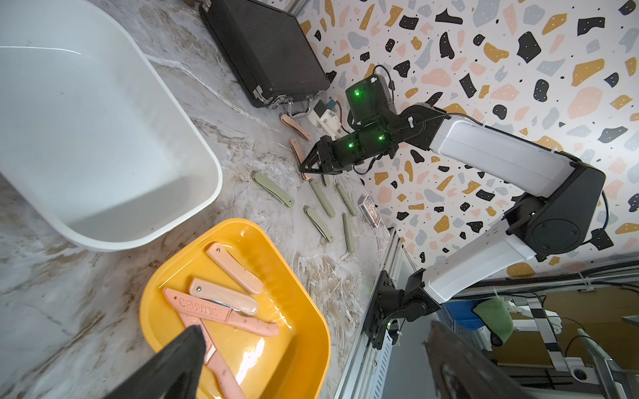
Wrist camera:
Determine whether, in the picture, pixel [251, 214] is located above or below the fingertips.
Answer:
above
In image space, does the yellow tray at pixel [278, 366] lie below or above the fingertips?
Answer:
below
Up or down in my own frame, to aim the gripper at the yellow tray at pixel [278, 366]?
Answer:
down
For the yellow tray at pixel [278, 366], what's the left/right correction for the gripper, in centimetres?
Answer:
left: 5.4
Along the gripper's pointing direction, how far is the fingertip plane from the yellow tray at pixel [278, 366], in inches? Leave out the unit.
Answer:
5.1
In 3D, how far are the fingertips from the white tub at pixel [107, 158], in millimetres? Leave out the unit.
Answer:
306
